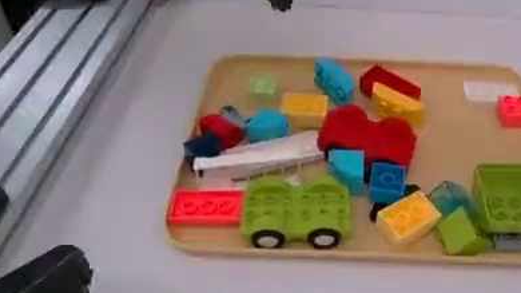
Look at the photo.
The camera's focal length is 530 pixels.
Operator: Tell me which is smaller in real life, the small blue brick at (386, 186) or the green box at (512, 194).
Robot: the small blue brick
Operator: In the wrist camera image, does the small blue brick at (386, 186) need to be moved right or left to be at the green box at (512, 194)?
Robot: right
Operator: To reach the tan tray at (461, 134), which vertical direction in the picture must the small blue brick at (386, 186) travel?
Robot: up
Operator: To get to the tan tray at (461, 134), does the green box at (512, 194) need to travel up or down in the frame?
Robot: up
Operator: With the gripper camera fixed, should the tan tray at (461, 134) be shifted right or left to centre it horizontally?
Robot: left
